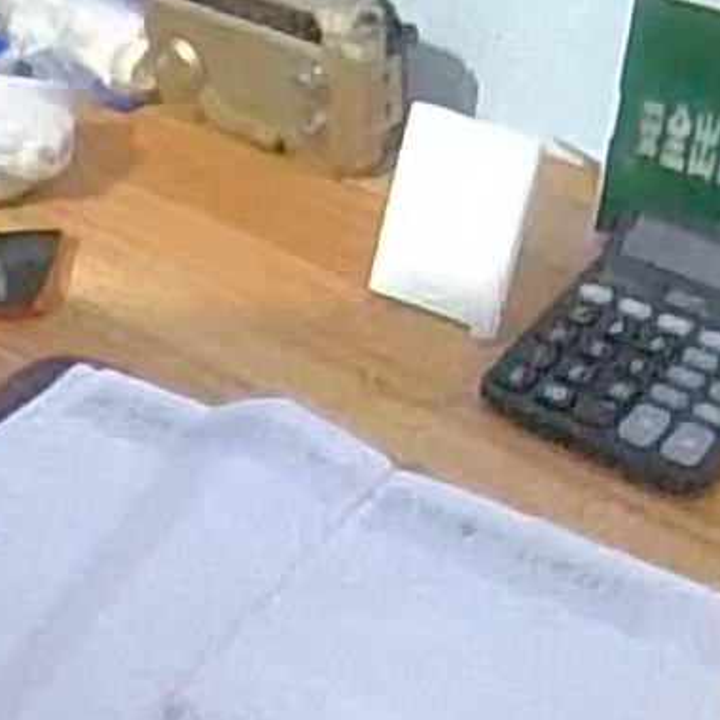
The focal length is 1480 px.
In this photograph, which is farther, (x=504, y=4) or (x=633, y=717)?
(x=504, y=4)

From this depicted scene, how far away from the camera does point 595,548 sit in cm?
57.3

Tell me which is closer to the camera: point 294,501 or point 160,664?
point 160,664

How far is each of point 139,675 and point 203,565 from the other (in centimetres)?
5.9

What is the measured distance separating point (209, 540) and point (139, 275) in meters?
0.229

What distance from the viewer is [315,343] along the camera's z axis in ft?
2.370

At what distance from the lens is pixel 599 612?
546mm

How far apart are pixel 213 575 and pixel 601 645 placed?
0.487ft

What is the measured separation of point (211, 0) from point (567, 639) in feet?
1.518

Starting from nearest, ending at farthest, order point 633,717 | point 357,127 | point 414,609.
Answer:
point 633,717, point 414,609, point 357,127

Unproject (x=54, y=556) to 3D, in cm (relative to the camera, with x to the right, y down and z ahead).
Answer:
(-11.7, 7.5, 59.5)

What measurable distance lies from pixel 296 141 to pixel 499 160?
0.187m

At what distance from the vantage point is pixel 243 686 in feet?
1.717

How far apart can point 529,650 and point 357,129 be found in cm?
38.3

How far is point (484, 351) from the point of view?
2.312 feet

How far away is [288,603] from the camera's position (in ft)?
1.832

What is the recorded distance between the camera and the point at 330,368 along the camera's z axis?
0.712m

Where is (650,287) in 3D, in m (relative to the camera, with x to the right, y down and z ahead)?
(0.140, -0.035, 0.701)

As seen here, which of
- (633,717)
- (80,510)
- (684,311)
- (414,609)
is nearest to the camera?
(633,717)

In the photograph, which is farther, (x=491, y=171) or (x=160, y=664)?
(x=491, y=171)

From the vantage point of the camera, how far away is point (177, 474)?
62.4cm

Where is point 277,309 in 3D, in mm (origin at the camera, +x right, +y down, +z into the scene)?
(-41, -26, 748)

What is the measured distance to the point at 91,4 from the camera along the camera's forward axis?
95.8 centimetres
